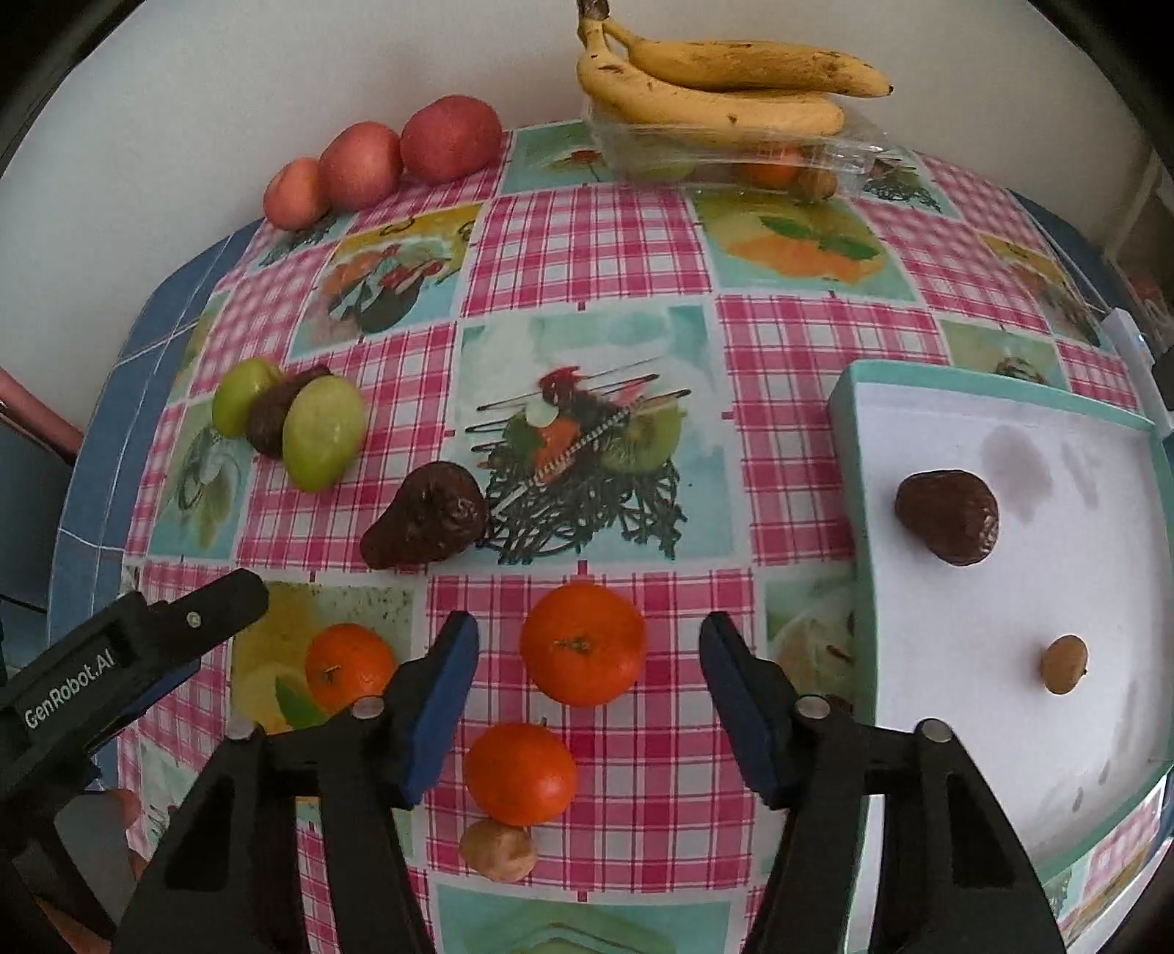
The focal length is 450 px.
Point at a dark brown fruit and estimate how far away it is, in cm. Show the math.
Position in the image: (438, 514)
Opposite edges: (402, 484), (439, 560)
Size in the image = √((439 - 402)² + (560 - 484)²) = 85 px
True size ≈ 3.0 cm
Distance = focal length × true size / size in the image = 450 × 3.0 / 85 = 15.9 cm
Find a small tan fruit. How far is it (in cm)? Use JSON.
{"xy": [495, 849], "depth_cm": 11.4}
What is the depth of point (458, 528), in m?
0.15
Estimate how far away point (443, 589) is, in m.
0.17
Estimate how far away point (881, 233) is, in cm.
19.6
